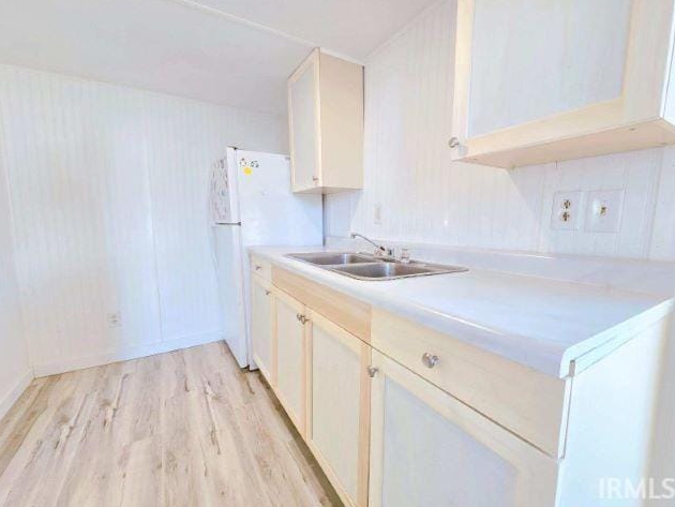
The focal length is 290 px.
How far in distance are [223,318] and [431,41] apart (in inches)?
98.3

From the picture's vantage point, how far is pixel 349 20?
1456 mm

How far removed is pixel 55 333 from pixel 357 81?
2735mm

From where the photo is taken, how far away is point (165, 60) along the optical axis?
1836mm

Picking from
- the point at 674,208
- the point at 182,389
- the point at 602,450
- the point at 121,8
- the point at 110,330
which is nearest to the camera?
the point at 602,450

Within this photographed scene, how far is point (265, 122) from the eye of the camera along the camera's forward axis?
9.08 ft

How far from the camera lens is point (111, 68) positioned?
1.94 metres

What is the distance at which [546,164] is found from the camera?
100cm

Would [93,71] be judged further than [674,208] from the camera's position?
Yes

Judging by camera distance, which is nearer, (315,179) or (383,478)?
(383,478)

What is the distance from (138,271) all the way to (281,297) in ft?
5.14

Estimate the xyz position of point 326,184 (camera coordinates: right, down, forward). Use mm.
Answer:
(-68, -420, 1799)

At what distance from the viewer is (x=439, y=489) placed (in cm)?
66

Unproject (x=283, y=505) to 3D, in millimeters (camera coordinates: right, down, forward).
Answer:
(-211, 985, 1153)

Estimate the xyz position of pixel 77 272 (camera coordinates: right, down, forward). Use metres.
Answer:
(-1.91, 0.14, 2.17)

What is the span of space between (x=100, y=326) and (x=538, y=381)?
9.26ft

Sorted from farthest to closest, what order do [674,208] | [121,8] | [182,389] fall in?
[182,389] > [121,8] > [674,208]

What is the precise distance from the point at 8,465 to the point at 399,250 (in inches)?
81.7

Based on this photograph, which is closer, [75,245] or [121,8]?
[121,8]

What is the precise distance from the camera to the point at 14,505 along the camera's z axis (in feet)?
3.80

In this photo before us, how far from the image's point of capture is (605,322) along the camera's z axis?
1.79 ft

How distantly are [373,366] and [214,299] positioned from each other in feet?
7.31

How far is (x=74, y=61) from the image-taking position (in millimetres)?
1850
